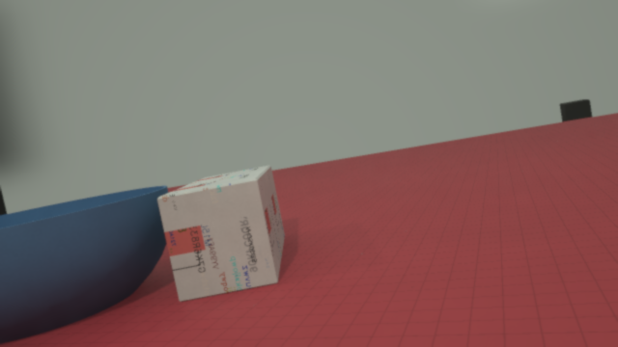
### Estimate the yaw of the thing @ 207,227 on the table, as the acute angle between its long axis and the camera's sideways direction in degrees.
89°

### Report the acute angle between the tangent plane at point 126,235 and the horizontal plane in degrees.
78°

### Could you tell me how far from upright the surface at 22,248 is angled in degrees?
5°

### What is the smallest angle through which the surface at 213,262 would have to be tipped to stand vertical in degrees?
0°

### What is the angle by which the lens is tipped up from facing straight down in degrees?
86°

